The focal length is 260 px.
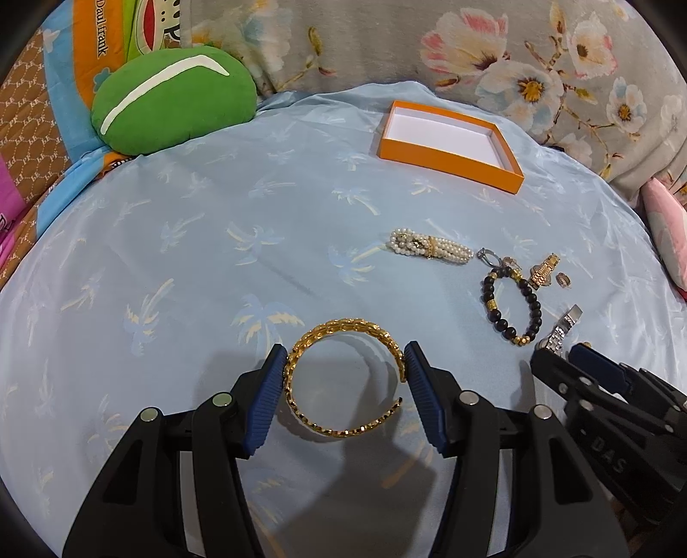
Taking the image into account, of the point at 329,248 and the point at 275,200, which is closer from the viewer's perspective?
the point at 329,248

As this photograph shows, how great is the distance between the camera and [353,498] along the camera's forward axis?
8.7 cm

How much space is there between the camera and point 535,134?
1.466 feet

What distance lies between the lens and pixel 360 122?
0.407 m

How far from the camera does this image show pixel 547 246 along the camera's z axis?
229mm

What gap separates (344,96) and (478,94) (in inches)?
11.73

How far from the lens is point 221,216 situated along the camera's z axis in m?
0.210

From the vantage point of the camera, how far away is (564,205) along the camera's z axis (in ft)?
1.021

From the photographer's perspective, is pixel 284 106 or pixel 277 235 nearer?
pixel 277 235

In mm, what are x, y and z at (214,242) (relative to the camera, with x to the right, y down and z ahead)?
(-101, -28, 188)

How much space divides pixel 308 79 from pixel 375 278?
531 mm

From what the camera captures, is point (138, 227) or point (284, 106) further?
point (284, 106)

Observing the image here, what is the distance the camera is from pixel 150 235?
0.190 meters

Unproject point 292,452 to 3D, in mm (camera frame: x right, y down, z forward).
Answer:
(-23, 79, 100)

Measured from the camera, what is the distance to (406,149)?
307 mm

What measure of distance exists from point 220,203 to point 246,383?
0.639 ft

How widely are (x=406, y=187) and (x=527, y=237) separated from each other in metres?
0.146

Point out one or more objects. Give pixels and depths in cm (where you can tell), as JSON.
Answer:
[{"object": "blue cloth", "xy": [193, 257], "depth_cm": 17.5}, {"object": "gold bangle", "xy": [343, 378]}]
